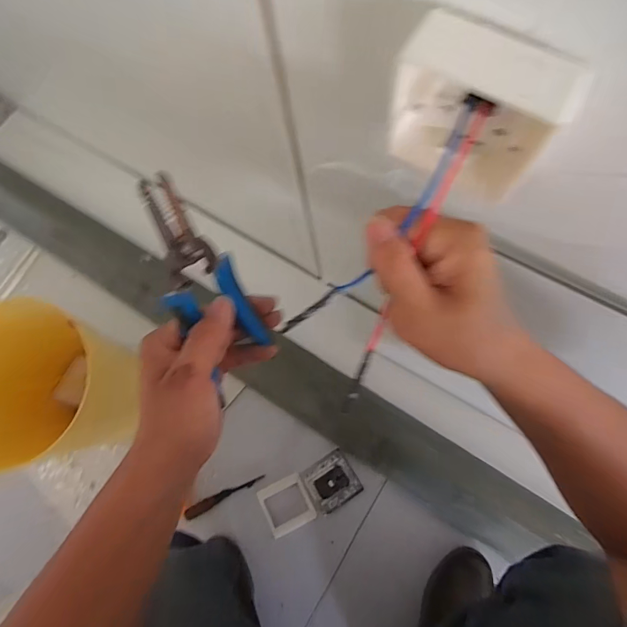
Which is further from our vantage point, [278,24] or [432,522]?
[432,522]

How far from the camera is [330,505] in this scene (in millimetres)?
688

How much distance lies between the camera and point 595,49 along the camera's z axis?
0.185m

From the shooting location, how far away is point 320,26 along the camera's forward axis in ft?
0.849

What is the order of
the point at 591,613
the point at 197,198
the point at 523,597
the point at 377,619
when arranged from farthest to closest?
the point at 197,198, the point at 377,619, the point at 523,597, the point at 591,613

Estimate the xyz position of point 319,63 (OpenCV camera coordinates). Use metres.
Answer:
(0.004, -0.180, 0.289)

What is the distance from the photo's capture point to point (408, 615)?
63.8 cm

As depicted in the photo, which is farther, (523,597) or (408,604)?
(408,604)

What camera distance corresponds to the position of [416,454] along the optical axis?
684 mm

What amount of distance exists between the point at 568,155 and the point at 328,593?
2.308 ft

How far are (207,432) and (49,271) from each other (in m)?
0.756

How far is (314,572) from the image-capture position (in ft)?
2.181

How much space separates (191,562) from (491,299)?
0.352 metres

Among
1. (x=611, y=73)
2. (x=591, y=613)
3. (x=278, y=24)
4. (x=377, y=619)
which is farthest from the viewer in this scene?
(x=377, y=619)

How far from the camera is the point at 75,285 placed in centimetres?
81.8

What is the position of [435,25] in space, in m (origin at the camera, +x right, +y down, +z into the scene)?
(0.060, -0.142, 0.199)

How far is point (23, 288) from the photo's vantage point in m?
0.836

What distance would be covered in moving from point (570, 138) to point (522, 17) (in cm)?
6.7

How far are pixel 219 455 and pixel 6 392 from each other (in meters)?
0.345

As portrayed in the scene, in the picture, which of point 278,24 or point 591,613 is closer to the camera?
point 278,24

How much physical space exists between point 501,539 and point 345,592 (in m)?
0.263

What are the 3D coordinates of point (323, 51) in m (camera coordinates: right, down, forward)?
(0.007, -0.181, 0.278)

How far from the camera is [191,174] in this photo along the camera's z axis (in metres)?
1.066
